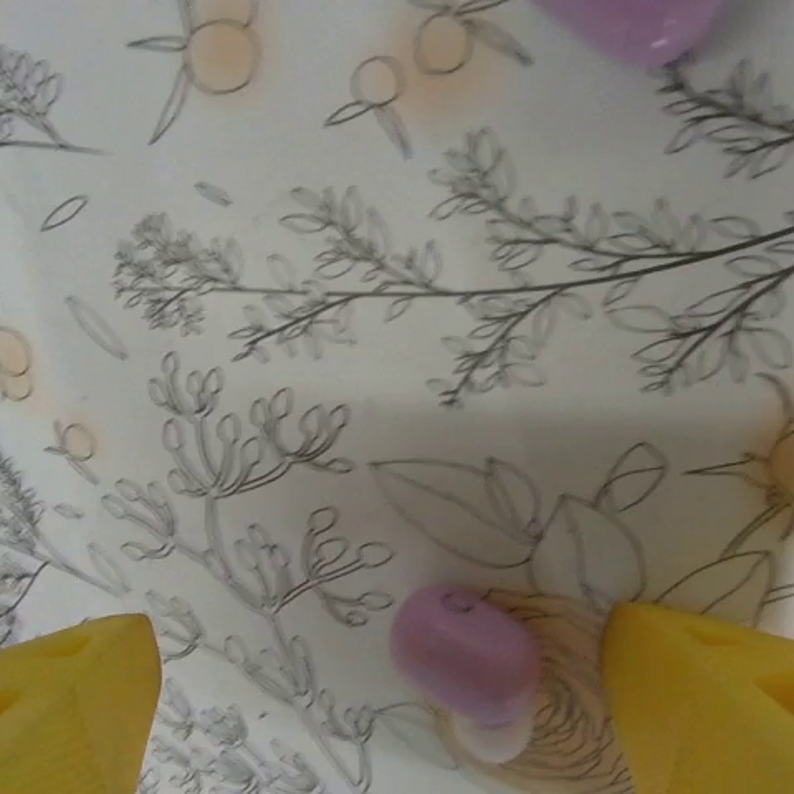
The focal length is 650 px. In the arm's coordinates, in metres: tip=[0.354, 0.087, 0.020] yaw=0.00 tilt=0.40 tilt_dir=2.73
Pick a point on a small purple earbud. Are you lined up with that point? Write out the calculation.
Small purple earbud: pixel (463, 642)
Spot straight below the gripper: (396, 622)
Error right in the image: about 0.010 m
Error up in the image: about 0.001 m
Image right, in the arm's axes = (cos(yaw), sin(yaw)) = (cos(0.00), sin(0.00)) = (1.000, 0.000)
Image up, in the arm's axes = (-sin(yaw), cos(yaw)) = (0.000, 1.000)
Move = error right * image right + error up * image up = 0.010 * (1.000, 0.000) + 0.001 * (0.000, 1.000) = (0.010, 0.001) m
Goal = tip + move = (0.354, 0.087) + (0.010, 0.001) = (0.364, 0.088) m
Length of the move = sqrt(0.010^2 + 0.001^2) = 0.010 m
Lined up (within 0.02 m)? 0.010 < 0.02, so yes
